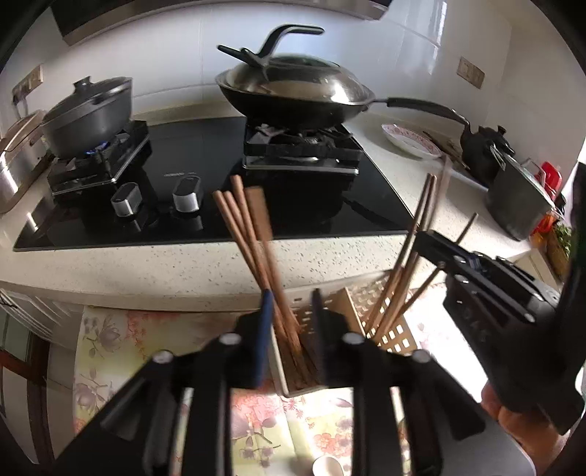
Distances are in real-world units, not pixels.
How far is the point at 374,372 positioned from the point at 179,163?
430 millimetres

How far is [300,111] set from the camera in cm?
29.6

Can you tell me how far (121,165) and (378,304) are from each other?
490 millimetres

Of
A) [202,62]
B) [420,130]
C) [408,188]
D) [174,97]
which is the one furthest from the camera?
[420,130]

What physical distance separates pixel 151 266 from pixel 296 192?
9.10 inches

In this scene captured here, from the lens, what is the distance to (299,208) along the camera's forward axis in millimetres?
317

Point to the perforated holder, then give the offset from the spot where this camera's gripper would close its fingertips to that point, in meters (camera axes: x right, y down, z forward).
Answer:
(396, 335), offset (0.114, 0.068, 0.083)

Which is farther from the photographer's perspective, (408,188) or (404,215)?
(408,188)

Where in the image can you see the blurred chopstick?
(258, 215)

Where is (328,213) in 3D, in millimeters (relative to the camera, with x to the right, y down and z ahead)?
(52, -40, 318)

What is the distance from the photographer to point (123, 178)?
0.328m

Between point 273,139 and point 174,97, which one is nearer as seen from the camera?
point 273,139

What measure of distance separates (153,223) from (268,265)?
0.212 m

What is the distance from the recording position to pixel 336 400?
236 millimetres

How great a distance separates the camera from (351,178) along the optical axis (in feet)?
1.264

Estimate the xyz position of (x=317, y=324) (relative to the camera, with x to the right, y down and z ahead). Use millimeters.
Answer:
(12, 37, 96)

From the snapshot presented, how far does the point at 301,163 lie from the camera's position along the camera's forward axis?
0.377 meters

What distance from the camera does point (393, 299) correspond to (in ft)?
0.679

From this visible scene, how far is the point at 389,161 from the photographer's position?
1.576ft
